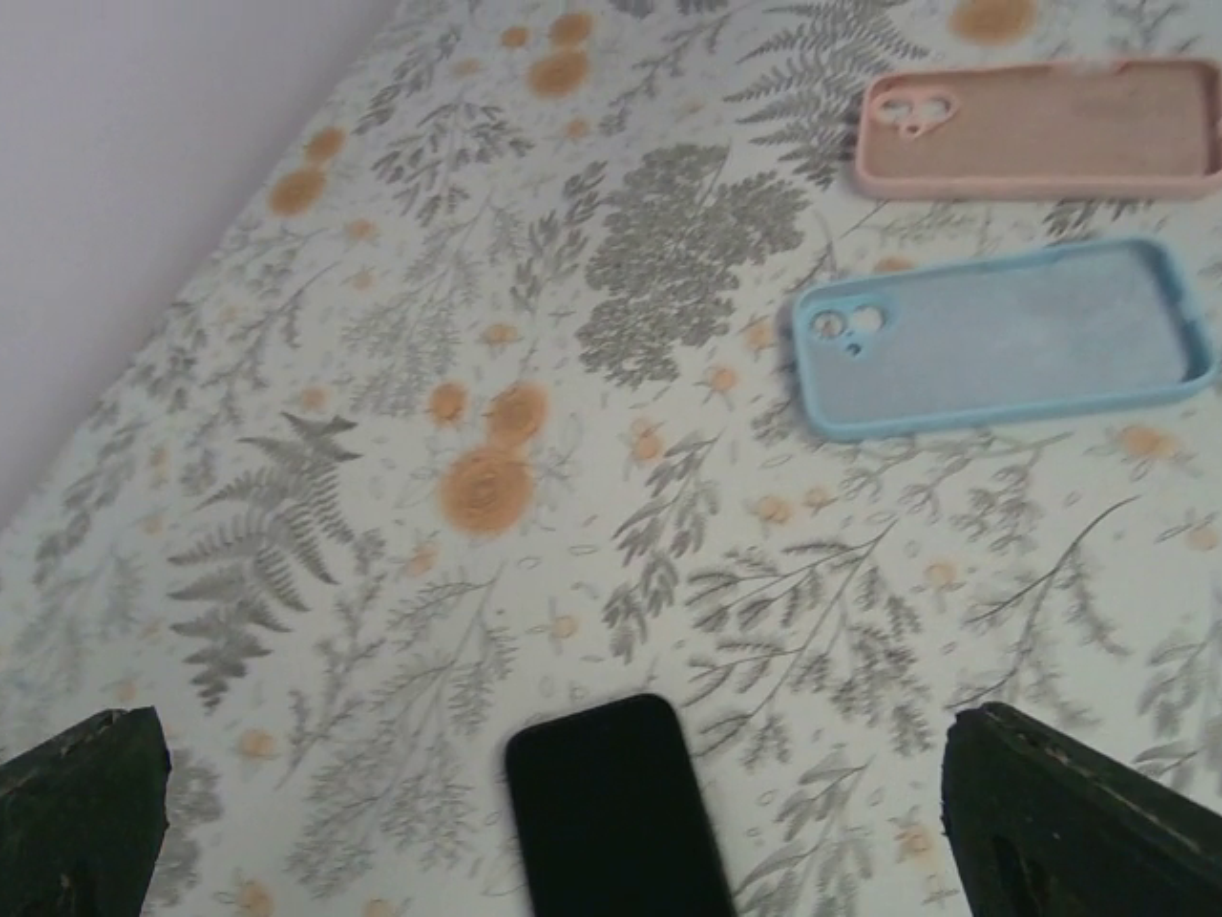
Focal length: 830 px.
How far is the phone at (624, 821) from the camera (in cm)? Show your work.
Real size: about 6.9 cm
Endpoints: (521, 851), (701, 800)
Size in the image = sqrt((701 - 521)^2 + (851 - 800)^2) = 187 px
Depth = focal length * real size / size in the image = 830 * 6.9 / 187 = 30.6 cm
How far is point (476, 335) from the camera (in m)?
0.43
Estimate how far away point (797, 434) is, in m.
0.36
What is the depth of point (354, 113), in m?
0.55
